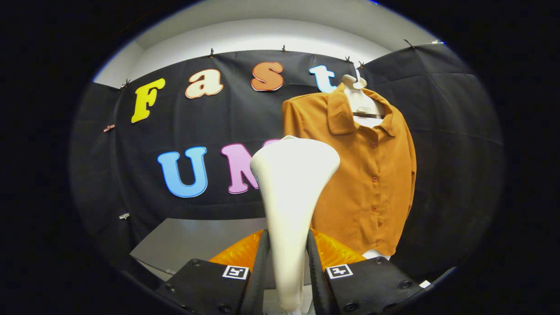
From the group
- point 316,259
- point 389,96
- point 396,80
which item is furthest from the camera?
point 389,96

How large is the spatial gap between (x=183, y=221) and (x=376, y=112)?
837 millimetres

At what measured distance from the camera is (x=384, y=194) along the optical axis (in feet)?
1.18

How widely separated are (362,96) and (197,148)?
88.2 cm

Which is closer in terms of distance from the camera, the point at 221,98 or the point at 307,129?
the point at 307,129

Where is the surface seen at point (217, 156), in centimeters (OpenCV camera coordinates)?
(-37.6, -0.9, 84.9)

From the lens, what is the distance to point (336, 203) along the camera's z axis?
1.167 feet

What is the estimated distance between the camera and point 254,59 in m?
0.85

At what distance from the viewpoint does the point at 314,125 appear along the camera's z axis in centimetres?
35.4

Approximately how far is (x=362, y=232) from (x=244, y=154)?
76.3cm

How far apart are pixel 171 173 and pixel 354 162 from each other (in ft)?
3.21

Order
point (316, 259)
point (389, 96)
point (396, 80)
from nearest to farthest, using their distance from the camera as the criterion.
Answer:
point (316, 259)
point (396, 80)
point (389, 96)

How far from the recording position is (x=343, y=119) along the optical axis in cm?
34.3

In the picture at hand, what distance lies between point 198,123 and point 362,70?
1513 mm

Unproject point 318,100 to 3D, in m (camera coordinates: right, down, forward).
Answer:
(0.100, -0.174, 0.364)

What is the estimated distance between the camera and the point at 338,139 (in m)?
0.36

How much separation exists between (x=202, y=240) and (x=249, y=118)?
2.551 feet

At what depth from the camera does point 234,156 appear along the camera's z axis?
0.87 m

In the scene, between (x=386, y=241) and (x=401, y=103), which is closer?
(x=386, y=241)

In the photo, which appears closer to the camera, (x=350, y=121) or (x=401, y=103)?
(x=350, y=121)

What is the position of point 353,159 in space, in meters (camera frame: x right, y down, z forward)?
(0.192, 0.004, 0.360)

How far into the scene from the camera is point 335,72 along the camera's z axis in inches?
40.62

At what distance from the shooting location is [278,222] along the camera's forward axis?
11.7 centimetres
